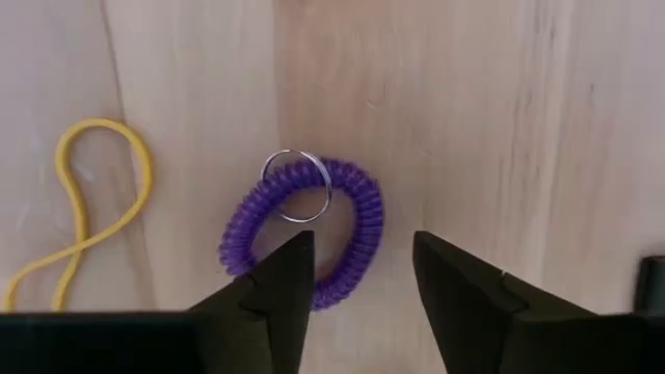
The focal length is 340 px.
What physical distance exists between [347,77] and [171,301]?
0.307 ft

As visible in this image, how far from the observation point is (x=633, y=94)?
0.358ft

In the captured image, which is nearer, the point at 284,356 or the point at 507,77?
the point at 284,356

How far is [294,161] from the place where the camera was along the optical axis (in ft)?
0.35

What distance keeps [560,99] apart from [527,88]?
0.01 metres

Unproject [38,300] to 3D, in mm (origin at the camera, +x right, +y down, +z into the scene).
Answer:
(-98, 36, 110)

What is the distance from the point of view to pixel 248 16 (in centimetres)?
9.6

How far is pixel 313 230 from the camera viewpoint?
0.364 ft

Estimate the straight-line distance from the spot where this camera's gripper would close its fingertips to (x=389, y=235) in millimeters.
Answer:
10

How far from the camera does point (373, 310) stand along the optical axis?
11.9 cm

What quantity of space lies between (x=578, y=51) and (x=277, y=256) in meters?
0.11

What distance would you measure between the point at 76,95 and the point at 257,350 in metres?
0.09

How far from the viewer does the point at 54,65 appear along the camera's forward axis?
0.10 metres

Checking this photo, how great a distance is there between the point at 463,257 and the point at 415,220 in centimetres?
3.1

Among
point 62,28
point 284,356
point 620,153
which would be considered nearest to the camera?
point 284,356

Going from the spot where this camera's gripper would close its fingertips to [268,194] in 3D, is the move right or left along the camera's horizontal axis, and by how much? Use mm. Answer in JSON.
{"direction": "left", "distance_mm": 31}

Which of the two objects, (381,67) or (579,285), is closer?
(381,67)

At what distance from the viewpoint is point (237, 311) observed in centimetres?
6.0

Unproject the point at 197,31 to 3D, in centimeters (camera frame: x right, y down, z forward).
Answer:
(-3.9, -4.5, 9.5)

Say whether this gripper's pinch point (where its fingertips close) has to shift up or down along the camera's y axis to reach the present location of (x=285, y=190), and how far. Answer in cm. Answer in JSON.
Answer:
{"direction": "up", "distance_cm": 1.9}

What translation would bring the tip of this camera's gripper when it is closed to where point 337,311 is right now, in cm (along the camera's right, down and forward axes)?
(-0.9, 2.4, 0.9)

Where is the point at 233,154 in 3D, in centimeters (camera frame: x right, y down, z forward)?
(-3.2, -1.1, 10.4)

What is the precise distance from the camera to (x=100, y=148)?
3.95 inches

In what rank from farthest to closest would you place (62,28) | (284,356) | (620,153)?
(620,153) > (62,28) > (284,356)

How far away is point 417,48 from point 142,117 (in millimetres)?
85

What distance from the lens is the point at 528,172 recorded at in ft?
0.37
